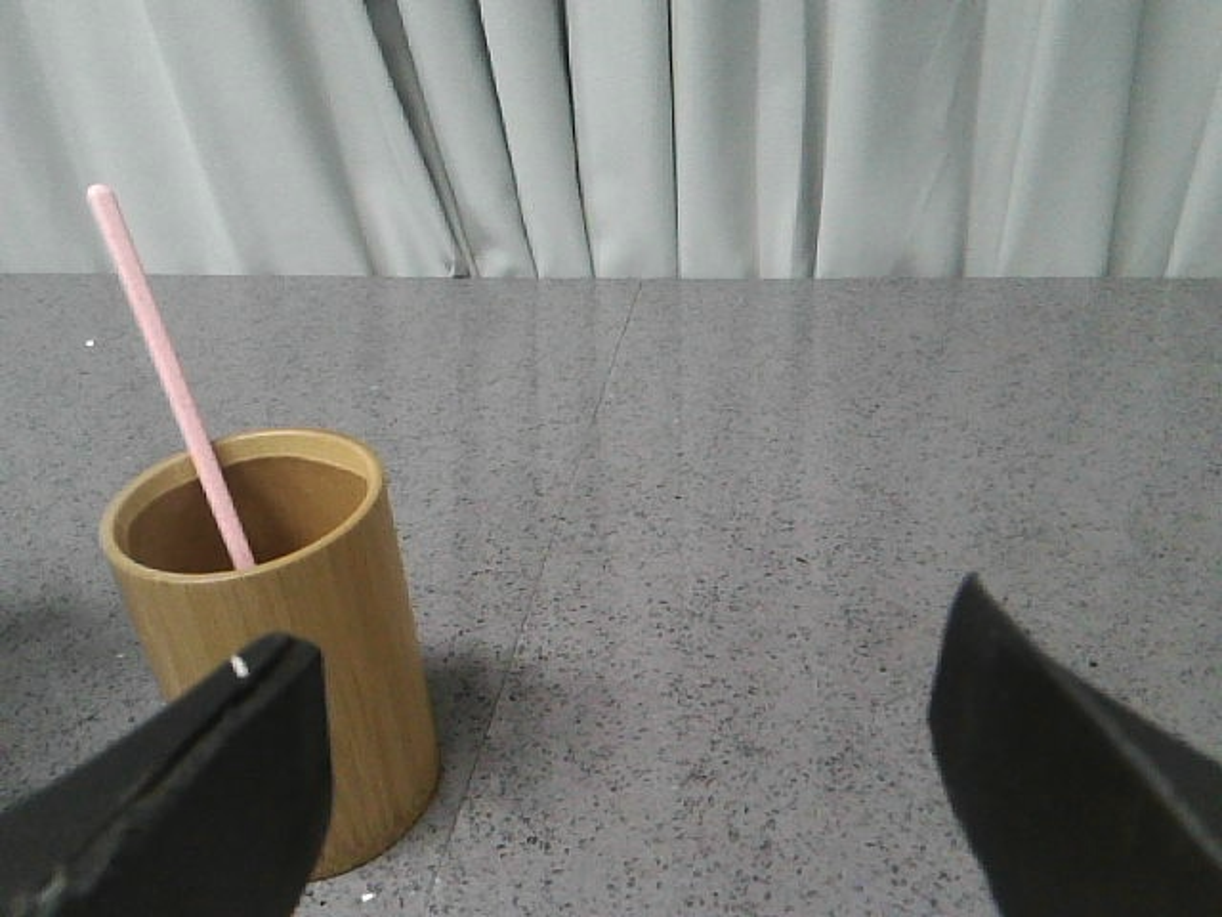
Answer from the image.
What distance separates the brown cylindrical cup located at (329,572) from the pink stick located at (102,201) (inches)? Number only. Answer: 5.5
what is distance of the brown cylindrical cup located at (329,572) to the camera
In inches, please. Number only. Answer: 10.6
